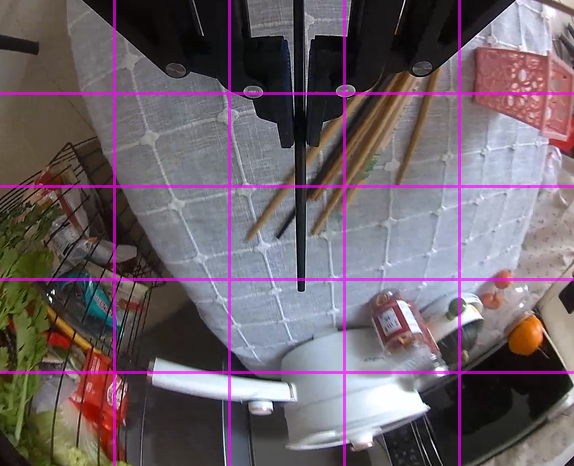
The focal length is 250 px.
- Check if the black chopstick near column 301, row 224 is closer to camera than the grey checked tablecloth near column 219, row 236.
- yes
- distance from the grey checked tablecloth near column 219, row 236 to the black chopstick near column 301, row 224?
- Measured point to point, the grey checked tablecloth near column 219, row 236 and the black chopstick near column 301, row 224 are 0.131 meters apart.
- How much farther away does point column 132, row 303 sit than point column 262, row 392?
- The extra depth of point column 132, row 303 over point column 262, row 392 is 0.066 meters.
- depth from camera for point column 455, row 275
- In this image, the depth of point column 455, row 275 is roughly 0.348 meters.
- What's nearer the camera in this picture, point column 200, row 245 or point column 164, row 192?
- In this photo, of point column 200, row 245 and point column 164, row 192, the one closer to the camera is point column 164, row 192.
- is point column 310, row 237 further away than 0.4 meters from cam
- no
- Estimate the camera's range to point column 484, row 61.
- The image puts point column 484, row 61 at a depth of 0.145 meters.
